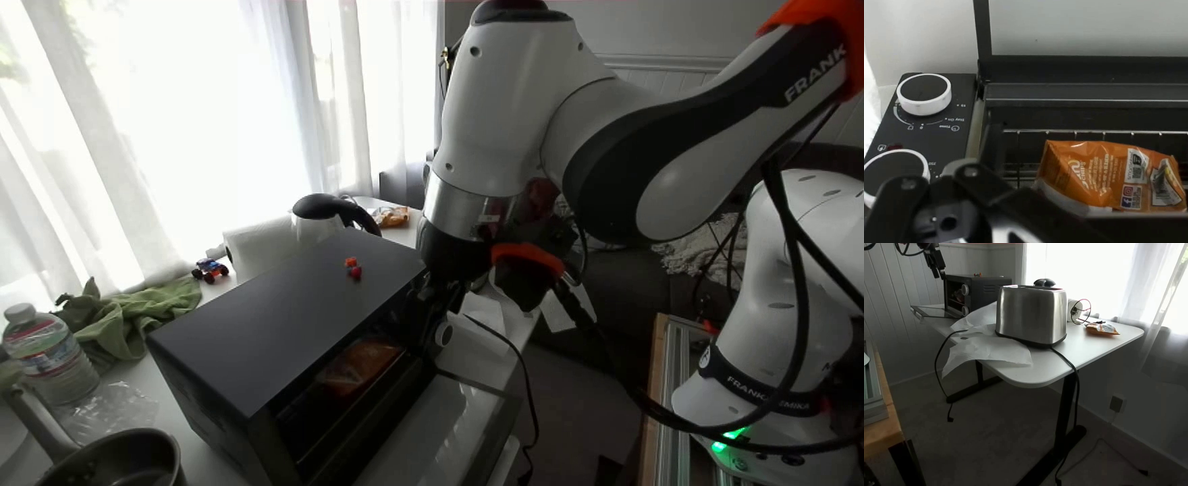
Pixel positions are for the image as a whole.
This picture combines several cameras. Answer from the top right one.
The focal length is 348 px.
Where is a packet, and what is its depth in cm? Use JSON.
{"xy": [1105, 172], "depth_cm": 28.6}
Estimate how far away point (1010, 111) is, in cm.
33.1
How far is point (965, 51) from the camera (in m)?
0.351
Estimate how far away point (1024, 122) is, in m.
0.341
